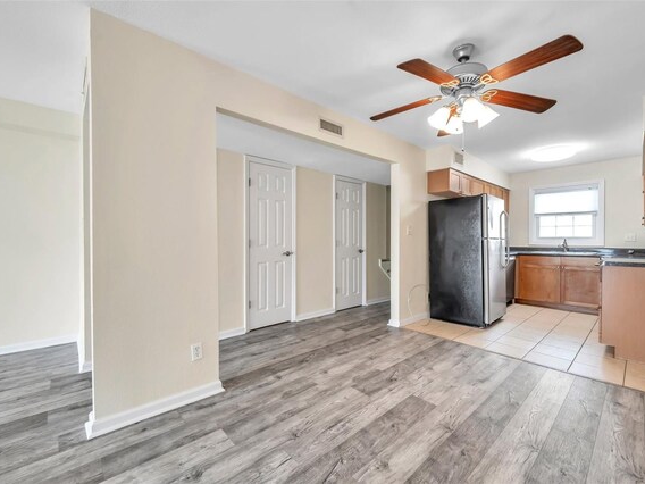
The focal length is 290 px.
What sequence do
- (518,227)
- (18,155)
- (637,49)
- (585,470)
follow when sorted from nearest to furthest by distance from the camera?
1. (585,470)
2. (637,49)
3. (18,155)
4. (518,227)

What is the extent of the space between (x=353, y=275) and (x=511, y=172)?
11.9 ft

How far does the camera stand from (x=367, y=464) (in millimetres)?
1459

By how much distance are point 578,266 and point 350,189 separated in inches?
145

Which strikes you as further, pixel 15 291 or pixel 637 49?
pixel 15 291

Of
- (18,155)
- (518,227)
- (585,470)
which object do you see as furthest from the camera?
(518,227)

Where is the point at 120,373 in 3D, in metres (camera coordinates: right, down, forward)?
(-1.19, 0.78, 1.79)

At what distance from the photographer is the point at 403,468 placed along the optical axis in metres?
1.42

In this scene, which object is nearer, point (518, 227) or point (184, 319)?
point (184, 319)

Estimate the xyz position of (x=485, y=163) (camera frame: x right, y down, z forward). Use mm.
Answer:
(2694, -1299, 4734)

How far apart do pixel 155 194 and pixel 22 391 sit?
1.85 metres

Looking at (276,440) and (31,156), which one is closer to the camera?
(276,440)

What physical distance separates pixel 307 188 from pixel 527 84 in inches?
113

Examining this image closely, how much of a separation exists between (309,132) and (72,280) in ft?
9.84

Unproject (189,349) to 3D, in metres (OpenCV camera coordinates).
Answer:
(-0.91, 0.73, 2.04)

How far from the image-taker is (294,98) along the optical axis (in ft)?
8.48

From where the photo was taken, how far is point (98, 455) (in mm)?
1567

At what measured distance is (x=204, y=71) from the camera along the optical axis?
2.10m

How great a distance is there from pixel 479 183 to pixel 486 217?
52.3 inches

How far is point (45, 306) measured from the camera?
314 centimetres

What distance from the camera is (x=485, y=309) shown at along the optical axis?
3.56 m

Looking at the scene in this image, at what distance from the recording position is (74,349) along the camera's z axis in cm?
305

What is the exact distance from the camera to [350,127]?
120 inches
